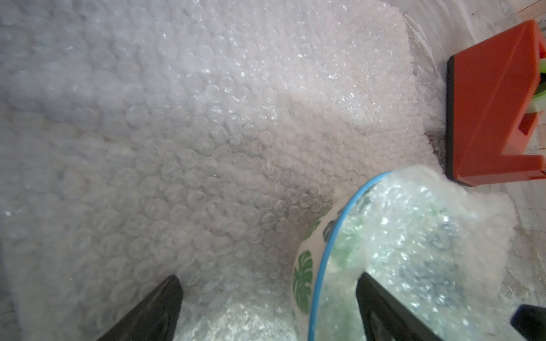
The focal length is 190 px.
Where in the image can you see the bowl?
(304, 275)

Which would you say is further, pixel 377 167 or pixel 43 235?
pixel 377 167

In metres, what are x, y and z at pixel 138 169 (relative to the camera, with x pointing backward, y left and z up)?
(-0.094, 0.064, 0.002)

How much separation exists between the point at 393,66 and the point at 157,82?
212 millimetres

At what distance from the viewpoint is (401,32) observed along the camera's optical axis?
0.203 m

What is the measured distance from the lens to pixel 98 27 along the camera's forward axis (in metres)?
0.090

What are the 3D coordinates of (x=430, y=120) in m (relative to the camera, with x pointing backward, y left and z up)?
(-0.218, -0.185, 0.057)

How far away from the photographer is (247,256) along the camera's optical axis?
115 mm

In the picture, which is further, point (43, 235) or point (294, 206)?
point (294, 206)

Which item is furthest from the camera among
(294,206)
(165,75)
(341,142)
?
(341,142)

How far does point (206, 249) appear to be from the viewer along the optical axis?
105mm

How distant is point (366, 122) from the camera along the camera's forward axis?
0.554 feet

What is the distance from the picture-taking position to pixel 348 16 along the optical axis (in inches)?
6.59

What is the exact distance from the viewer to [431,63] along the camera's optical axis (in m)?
0.226

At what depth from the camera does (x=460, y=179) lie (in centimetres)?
22.2

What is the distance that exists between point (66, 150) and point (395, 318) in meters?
0.145

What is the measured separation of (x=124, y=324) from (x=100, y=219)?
4.5 centimetres
